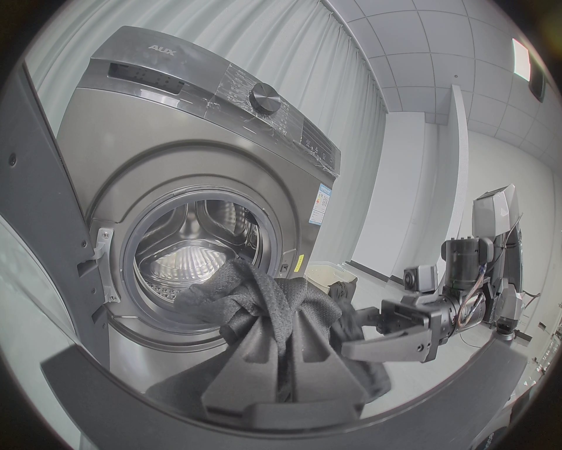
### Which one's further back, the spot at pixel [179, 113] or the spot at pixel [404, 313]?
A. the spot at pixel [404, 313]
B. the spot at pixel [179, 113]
B

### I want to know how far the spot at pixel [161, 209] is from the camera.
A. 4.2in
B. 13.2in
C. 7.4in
C

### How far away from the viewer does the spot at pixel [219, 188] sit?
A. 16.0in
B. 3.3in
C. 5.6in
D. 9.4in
D

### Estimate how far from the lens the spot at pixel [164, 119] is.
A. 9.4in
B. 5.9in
B

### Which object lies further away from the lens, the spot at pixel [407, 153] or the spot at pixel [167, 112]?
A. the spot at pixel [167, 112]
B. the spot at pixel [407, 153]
B

